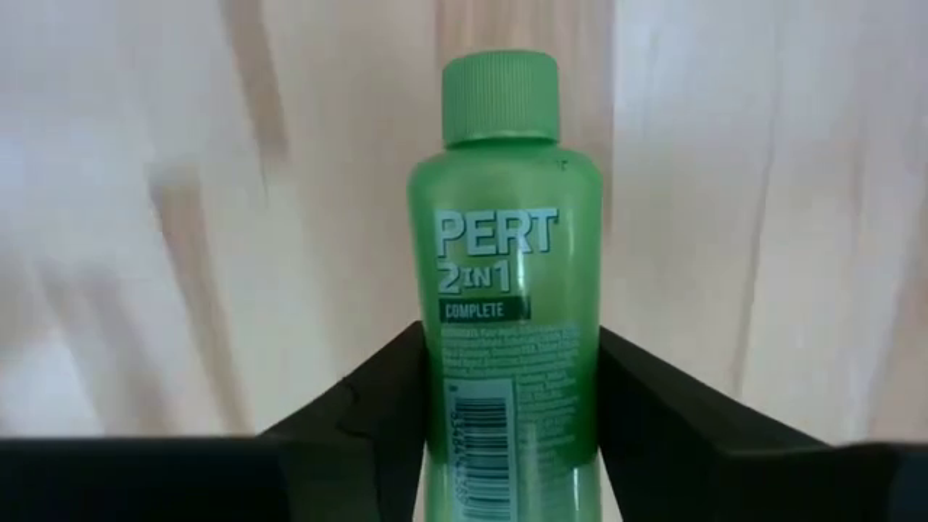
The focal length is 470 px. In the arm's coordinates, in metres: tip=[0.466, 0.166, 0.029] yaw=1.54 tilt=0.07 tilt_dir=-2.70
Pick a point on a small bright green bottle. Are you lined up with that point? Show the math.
Small bright green bottle: pixel (505, 276)
Spot straight below the gripper: (510, 343)
Gap right in the image ≈ -0.003 m
Gap up in the image ≈ 0.025 m
Image right, in the arm's axes = (cos(yaw), sin(yaw)) = (cos(1.54), sin(1.54)) = (0.031, 1.000)
Image up, in the arm's axes = (-sin(yaw), cos(yaw)) = (-1.000, 0.031)
Move = gap right × image right + gap up × image up = -0.003 × (0.031, 1.000) + 0.025 × (-1.000, 0.031) = (-0.025, -0.002) m
Goal = tip + move = (0.466, 0.166) + (-0.025, -0.002) = (0.441, 0.164) m
Distance to move = √((-0.025)² + (-0.002)²) = 0.025 m
Lined up (within 0.02 m)? 0.025 ≥ 0.02, so no
